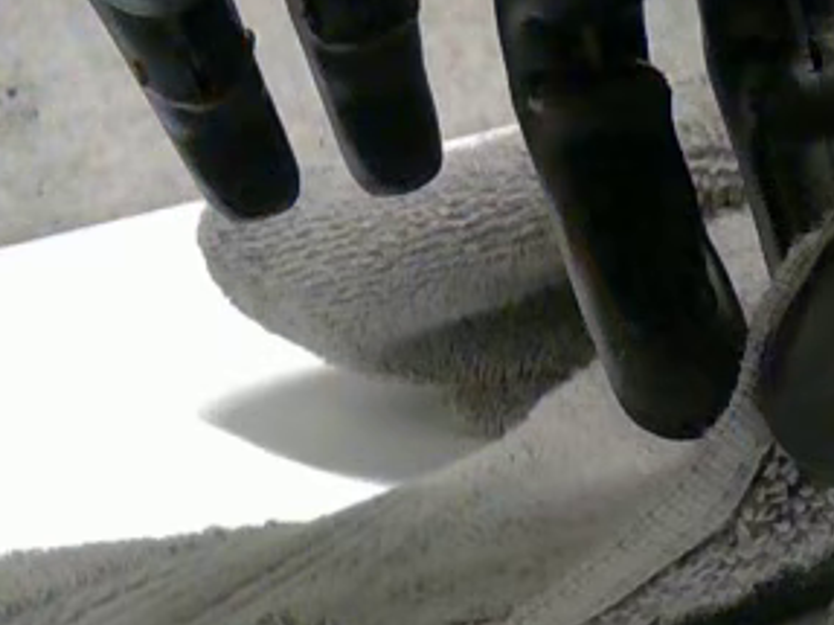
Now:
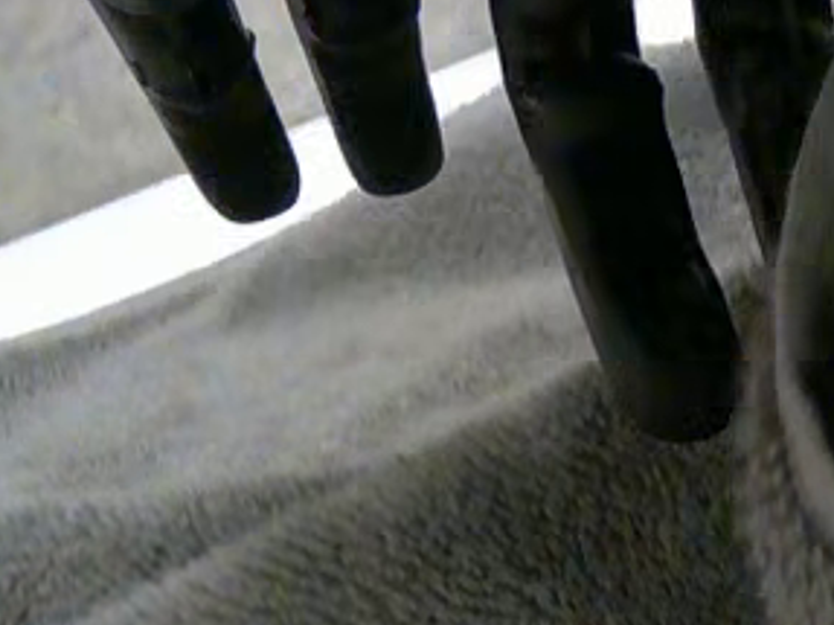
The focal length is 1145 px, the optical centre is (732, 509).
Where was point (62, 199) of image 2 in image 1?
out of view
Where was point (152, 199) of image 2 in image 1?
out of view
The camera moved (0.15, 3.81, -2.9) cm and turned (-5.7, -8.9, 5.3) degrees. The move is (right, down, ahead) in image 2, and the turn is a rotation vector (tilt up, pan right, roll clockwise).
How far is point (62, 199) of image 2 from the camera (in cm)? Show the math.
Same point in image 1: out of view, so can't triangulate
Depth by eye ≈ 64.8 cm
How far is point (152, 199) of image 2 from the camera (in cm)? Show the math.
Same point in image 1: out of view, so can't triangulate
Depth by eye ≈ 65.1 cm
